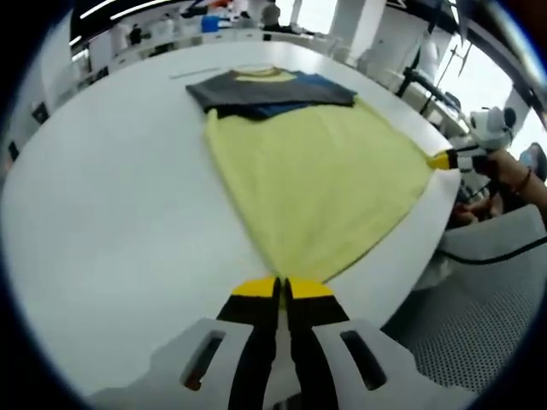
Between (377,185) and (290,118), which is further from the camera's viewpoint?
(290,118)

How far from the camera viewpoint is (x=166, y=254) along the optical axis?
11.8 cm

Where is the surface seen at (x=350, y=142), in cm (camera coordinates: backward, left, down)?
(-23.7, -10.1, -8.5)

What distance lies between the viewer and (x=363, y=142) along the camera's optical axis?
0.245m

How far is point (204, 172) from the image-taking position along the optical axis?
168 mm

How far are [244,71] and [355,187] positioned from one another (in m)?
0.373

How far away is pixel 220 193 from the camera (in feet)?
0.516

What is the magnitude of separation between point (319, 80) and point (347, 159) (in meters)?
0.287

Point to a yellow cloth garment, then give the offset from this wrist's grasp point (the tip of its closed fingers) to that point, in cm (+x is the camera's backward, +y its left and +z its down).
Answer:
(320,184), offset (-5.7, -4.3, -6.8)

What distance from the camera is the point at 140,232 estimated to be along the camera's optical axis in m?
0.122

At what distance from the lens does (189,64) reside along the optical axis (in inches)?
15.15

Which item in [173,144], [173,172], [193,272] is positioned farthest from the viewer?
[173,144]

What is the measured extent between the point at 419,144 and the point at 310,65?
0.442 metres

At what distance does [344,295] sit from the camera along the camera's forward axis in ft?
0.405

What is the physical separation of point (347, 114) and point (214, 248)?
12.04 inches

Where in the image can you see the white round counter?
(110,222)

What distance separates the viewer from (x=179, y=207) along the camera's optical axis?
14.2 cm

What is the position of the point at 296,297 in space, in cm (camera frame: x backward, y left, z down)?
(-8.4, -0.8, 5.0)

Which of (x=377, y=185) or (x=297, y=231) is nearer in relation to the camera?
(x=297, y=231)
